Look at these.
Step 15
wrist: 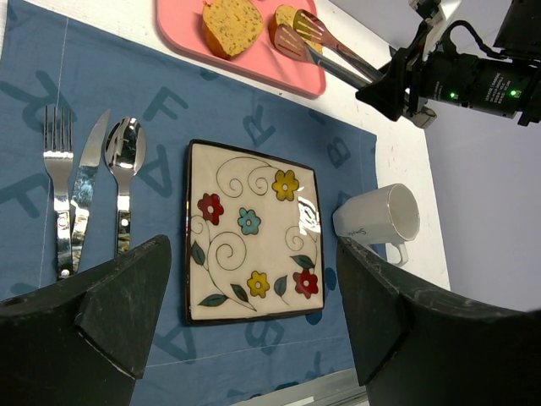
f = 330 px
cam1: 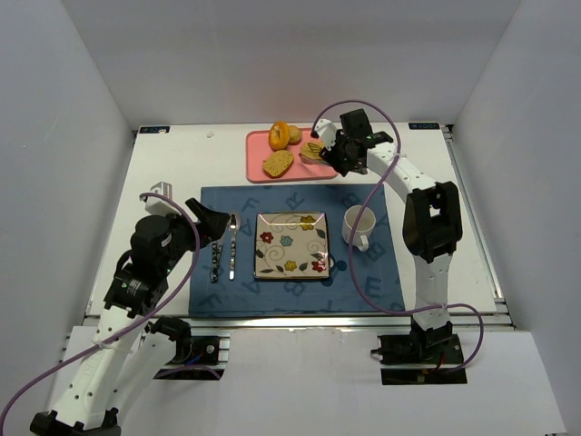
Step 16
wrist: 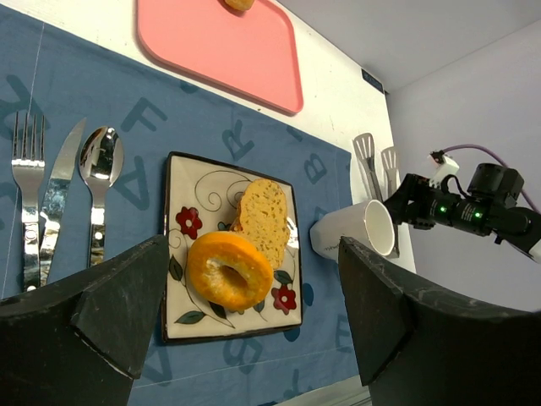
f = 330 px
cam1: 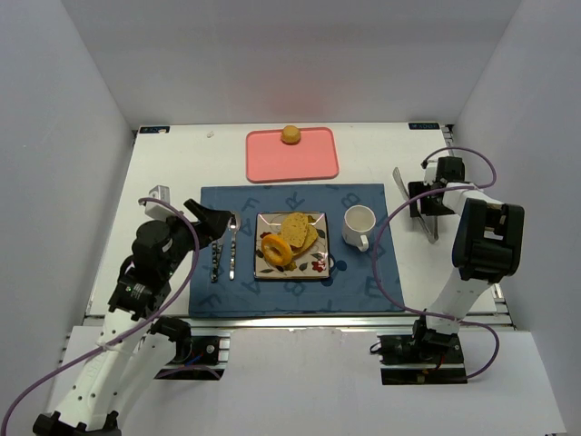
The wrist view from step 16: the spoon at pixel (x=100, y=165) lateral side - Left.
